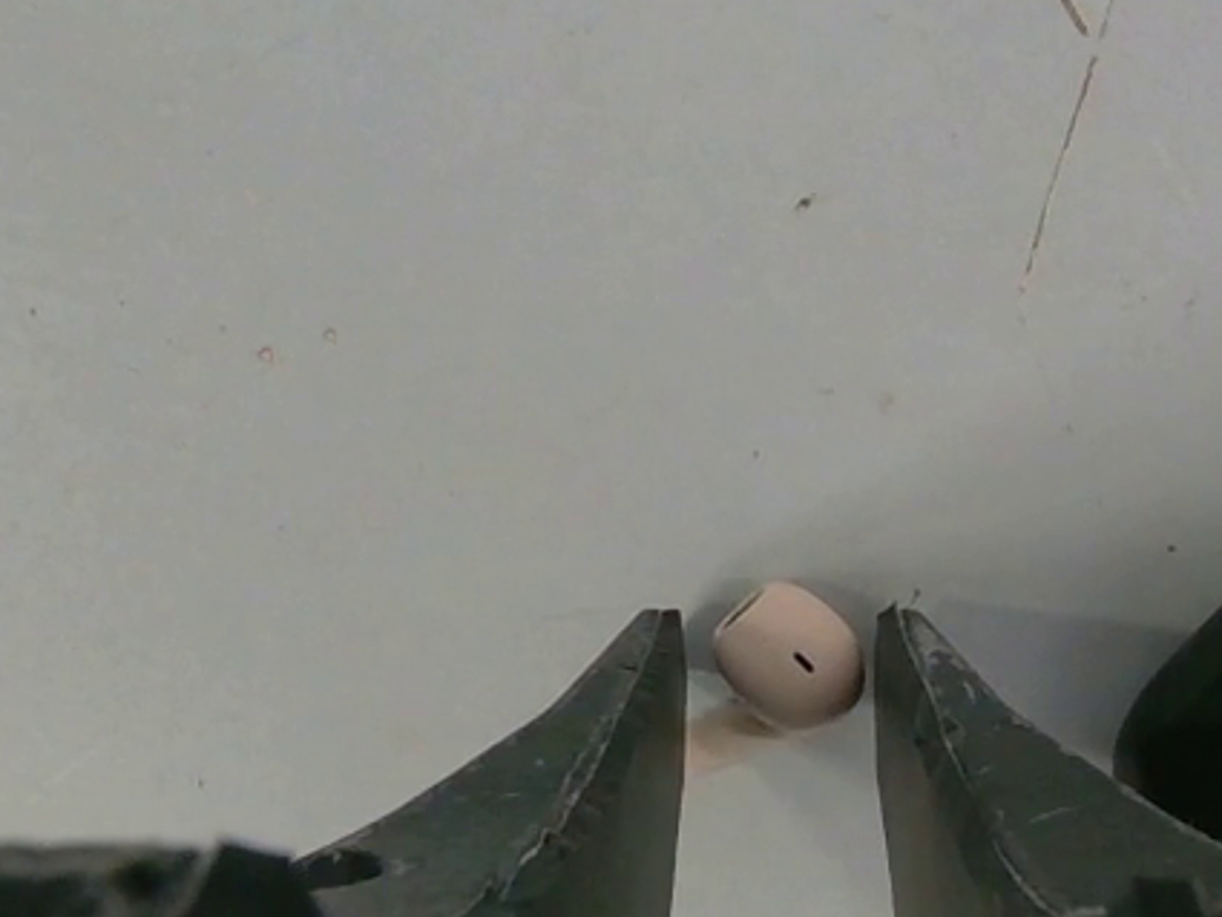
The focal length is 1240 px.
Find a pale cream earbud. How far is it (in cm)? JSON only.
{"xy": [786, 645], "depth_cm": 14.6}
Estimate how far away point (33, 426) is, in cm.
14.8
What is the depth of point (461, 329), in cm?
14.2
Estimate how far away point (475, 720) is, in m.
0.15
